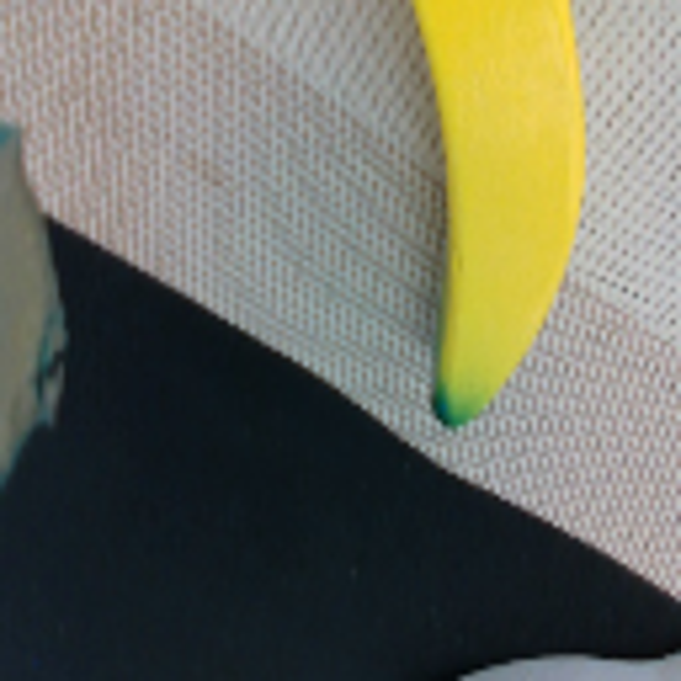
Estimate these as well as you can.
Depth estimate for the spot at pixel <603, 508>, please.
Approx. 15.5 cm.

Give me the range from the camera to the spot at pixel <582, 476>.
Approx. 15.3 cm.

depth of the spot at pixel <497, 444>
Approx. 15.0 cm.

